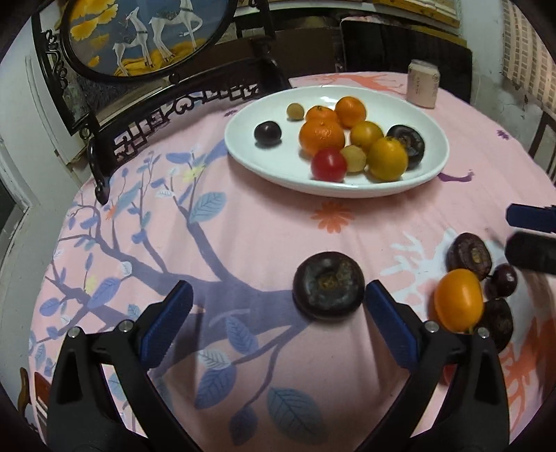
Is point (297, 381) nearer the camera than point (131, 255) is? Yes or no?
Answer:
Yes
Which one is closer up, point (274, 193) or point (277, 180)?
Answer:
That's point (277, 180).
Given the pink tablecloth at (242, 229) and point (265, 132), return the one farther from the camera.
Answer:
My answer is point (265, 132).
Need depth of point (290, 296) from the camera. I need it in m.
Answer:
I'd say 0.128 m.
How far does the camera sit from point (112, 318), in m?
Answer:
Somewhere near 0.128 m.
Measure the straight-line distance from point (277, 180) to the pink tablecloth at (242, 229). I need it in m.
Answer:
About 0.048 m.
